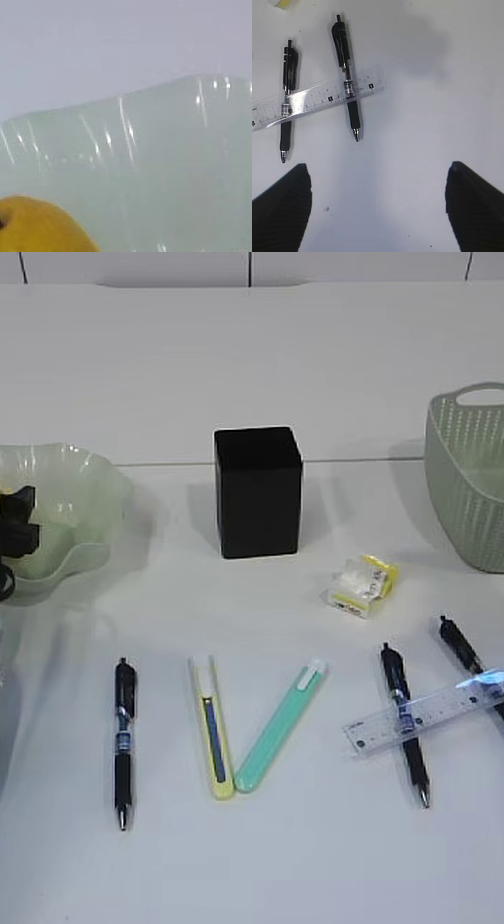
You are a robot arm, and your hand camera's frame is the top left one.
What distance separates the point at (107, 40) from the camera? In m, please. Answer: 0.382 metres
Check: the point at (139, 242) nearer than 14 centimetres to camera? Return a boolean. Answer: false
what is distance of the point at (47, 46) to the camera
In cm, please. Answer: 38.4 centimetres
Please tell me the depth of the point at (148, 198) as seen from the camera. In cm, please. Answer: 20.8 centimetres
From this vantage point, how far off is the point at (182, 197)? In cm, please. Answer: 20.8 centimetres
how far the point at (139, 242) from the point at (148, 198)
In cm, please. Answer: 1.6 centimetres
